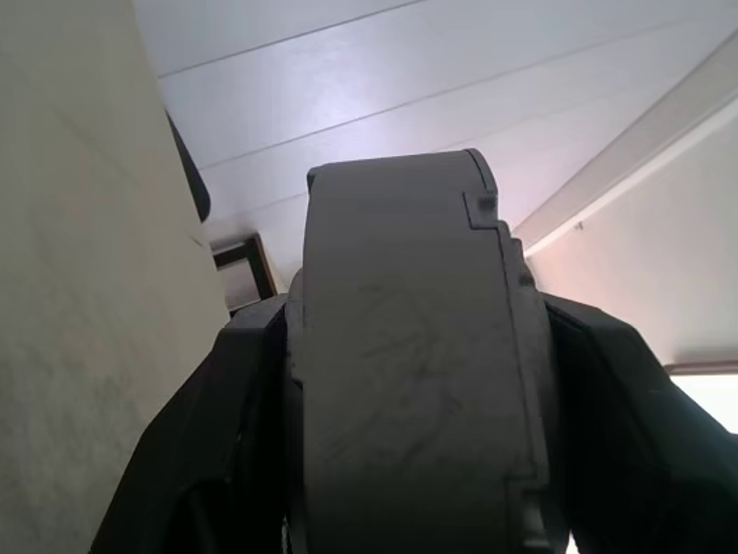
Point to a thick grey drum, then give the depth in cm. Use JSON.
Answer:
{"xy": [406, 385], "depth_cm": 6.9}

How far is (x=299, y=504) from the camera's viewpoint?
0.230 feet

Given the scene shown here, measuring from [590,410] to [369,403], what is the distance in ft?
0.092

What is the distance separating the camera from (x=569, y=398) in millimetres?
76

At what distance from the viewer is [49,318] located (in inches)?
9.06

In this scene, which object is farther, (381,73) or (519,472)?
(381,73)

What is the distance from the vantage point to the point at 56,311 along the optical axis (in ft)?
0.783

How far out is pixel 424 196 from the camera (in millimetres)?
88

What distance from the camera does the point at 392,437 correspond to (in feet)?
0.217

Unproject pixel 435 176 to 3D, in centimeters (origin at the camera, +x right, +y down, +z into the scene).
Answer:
(1.1, -1.7, 9.1)

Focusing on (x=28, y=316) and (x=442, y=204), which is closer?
(x=442, y=204)

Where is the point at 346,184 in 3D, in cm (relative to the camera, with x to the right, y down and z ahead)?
(-0.4, -1.5, 9.2)

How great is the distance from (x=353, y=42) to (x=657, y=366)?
90.3 cm

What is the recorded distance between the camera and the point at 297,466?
2.79 inches

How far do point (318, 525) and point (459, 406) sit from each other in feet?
0.071

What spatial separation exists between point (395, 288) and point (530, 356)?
20mm

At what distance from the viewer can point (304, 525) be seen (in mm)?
65

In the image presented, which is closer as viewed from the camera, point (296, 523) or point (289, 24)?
point (296, 523)
